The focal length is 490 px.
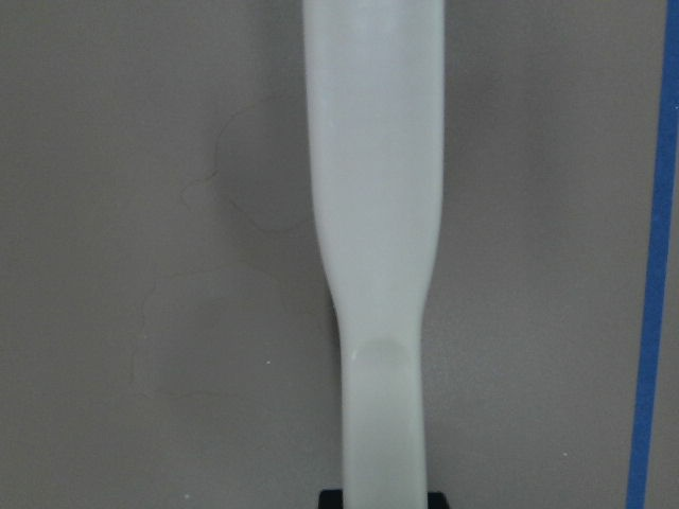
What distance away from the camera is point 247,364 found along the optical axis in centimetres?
27.4

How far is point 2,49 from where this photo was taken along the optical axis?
25.4cm

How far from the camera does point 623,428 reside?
0.875 ft

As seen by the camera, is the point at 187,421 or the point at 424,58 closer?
the point at 424,58

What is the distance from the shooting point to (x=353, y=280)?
0.421ft

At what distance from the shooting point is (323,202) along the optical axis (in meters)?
0.13

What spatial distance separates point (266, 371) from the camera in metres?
0.27

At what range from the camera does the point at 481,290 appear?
25.9 cm

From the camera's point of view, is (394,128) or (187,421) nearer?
(394,128)

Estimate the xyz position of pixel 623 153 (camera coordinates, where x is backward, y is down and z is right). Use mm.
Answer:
(-245, -50, 141)

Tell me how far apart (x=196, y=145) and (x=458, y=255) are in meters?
0.15

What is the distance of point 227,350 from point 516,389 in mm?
160

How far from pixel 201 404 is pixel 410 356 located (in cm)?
18.4

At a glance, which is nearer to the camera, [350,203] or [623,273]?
[350,203]

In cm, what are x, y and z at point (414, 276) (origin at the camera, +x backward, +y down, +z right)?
(-12.9, 0.6, 1.9)

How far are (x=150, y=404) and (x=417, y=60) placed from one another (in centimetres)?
24.5

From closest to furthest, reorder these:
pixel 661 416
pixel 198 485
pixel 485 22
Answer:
pixel 485 22
pixel 661 416
pixel 198 485

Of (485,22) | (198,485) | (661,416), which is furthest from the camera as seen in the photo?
(198,485)

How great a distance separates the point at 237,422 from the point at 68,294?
0.390ft

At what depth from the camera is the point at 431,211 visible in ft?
0.42

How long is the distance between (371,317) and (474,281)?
0.14 m

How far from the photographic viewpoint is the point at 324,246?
0.431 ft

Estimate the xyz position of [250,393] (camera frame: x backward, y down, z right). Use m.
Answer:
(-0.277, 0.080, -0.051)
